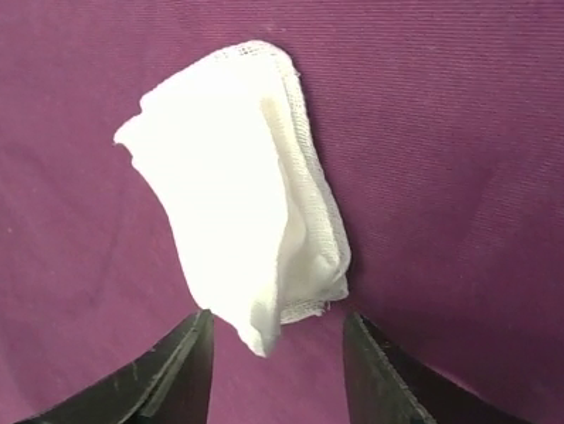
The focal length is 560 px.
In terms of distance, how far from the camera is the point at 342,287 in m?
0.151

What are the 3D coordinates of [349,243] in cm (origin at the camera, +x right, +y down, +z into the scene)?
(1.8, 0.9, 14.9)

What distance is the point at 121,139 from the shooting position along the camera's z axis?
0.566ft

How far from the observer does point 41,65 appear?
211mm

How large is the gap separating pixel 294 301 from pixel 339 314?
0.016 meters

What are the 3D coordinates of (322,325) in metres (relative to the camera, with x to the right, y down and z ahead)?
(0.012, 0.034, 0.165)

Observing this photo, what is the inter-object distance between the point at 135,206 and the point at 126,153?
19 millimetres

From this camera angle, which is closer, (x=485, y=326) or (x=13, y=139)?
(x=485, y=326)

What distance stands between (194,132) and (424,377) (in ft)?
0.296

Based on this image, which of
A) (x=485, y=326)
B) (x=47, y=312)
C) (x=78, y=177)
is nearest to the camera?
(x=485, y=326)

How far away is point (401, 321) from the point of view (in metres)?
0.147

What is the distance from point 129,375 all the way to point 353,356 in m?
0.054

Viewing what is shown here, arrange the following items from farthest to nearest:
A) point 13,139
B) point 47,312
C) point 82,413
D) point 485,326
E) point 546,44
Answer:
point 47,312, point 13,139, point 485,326, point 546,44, point 82,413

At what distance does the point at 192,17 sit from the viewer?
0.520 feet

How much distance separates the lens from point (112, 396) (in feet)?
0.282

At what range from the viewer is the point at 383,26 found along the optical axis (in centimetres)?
12.6

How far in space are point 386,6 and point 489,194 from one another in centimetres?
4.7

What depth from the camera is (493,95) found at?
116 millimetres

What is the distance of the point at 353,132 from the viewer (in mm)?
139

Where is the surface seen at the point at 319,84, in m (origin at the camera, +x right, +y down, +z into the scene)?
(0.009, -0.031, 0.141)

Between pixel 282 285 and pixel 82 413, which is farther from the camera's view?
pixel 282 285

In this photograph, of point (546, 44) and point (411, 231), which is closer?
point (546, 44)

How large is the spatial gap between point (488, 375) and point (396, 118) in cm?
6.7
